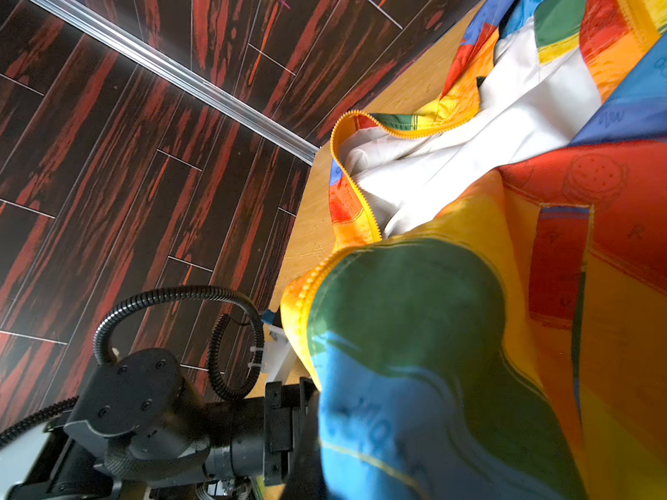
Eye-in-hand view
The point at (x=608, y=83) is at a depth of 20.2 centimeters.
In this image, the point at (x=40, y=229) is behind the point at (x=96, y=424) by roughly 40.1 centimeters.
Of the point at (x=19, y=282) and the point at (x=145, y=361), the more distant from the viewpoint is the point at (x=19, y=282).
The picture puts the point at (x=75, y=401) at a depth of 21.6 centimeters.
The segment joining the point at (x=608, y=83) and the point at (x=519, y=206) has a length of 11.1 centimeters.
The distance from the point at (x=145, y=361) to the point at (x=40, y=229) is 62.3 centimeters.
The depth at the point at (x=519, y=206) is 19.0 centimeters.
